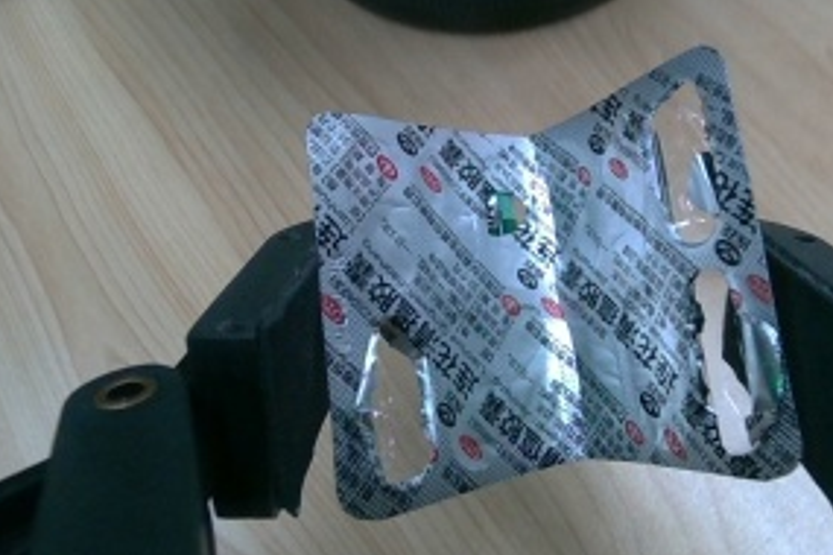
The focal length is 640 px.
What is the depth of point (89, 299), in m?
0.229
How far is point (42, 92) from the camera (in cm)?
27.2
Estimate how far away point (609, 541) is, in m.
0.181
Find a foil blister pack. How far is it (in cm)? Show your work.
Position in the image: (530, 255)
Endpoints: (326, 335), (763, 258)
Span in pixels = √((763 - 326)² + (335 - 258)²) = 444 px
Real span ≈ 5.5 cm
Distance = focal length · real span / span in pixels = 640 · 5.5 / 444 = 7.9 cm
